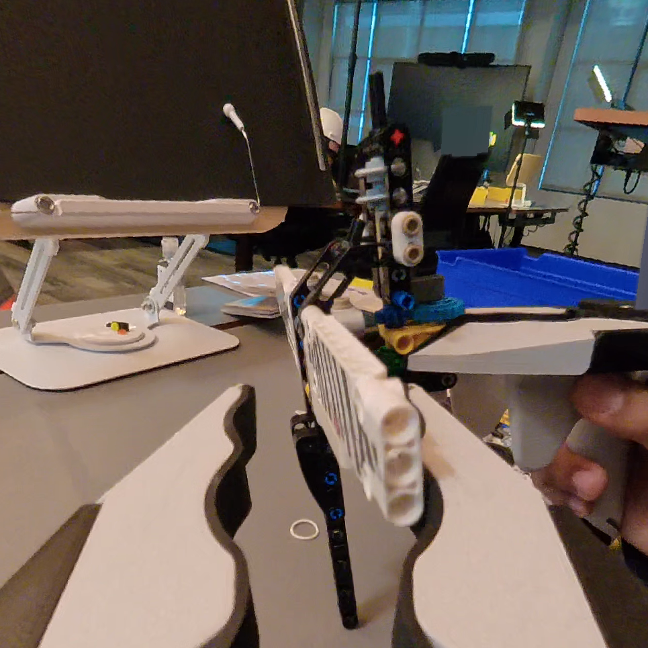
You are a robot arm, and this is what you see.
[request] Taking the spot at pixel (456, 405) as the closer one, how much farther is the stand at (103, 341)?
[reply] 28.7 cm
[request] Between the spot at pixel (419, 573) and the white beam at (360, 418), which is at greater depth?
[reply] the white beam at (360, 418)
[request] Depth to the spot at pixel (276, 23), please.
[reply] 61.8 cm
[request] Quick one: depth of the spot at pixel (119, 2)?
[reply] 48.6 cm
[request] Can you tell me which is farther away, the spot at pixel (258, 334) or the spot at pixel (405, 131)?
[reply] the spot at pixel (258, 334)
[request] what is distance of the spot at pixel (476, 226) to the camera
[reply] 466.6 cm
